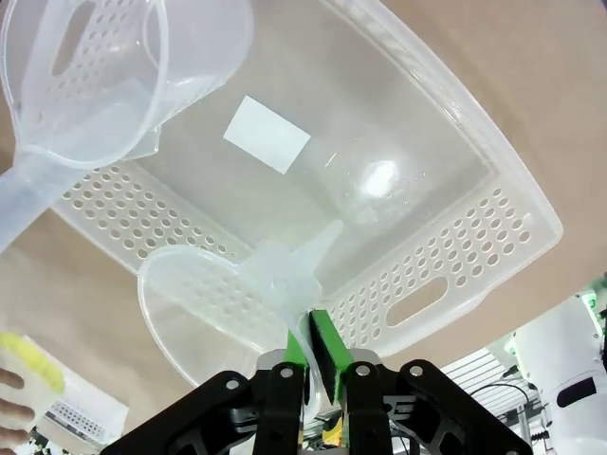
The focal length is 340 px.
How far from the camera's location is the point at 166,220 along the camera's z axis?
9.80 inches

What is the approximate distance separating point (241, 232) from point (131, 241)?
0.300 ft

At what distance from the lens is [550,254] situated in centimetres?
24.6

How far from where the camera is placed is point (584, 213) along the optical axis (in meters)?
0.218

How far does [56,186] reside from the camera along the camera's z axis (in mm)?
151

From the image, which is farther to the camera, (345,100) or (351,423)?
(345,100)

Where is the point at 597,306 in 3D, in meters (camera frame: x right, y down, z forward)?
(0.451, 0.113, 0.383)

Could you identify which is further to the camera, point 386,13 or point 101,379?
point 101,379

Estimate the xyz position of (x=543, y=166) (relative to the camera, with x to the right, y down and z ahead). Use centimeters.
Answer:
(17.4, -4.8, 20.6)

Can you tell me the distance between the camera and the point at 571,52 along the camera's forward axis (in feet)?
0.509

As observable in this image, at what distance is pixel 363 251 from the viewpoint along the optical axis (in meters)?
0.274

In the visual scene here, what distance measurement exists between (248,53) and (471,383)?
69.4cm

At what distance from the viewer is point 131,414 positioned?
61.8 centimetres

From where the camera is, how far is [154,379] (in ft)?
1.566

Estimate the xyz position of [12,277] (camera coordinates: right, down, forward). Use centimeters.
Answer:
(-45.5, 6.9, 39.8)

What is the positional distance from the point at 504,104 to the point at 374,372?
18.8 cm

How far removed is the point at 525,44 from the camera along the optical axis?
16.2 cm

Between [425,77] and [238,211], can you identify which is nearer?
[425,77]

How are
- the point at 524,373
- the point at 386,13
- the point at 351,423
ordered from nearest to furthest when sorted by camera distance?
the point at 351,423 → the point at 386,13 → the point at 524,373

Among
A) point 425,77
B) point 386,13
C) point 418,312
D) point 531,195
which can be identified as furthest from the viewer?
point 418,312

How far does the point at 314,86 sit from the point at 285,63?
2.4cm

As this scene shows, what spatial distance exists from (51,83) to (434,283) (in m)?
0.279

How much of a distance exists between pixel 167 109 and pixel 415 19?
5.97 inches
